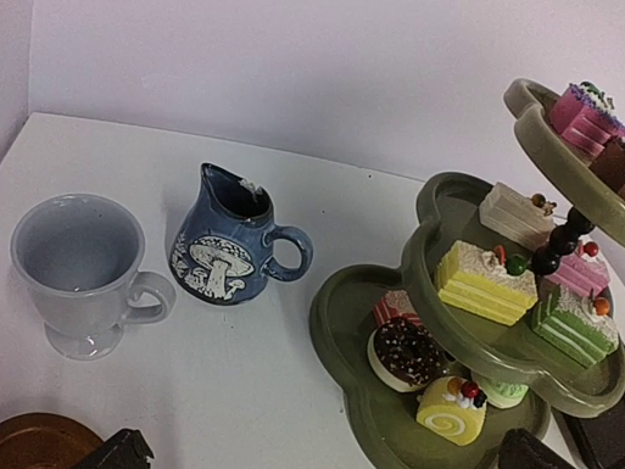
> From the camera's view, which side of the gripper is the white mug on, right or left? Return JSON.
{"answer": "left"}
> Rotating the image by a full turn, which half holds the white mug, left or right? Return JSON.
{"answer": "left"}
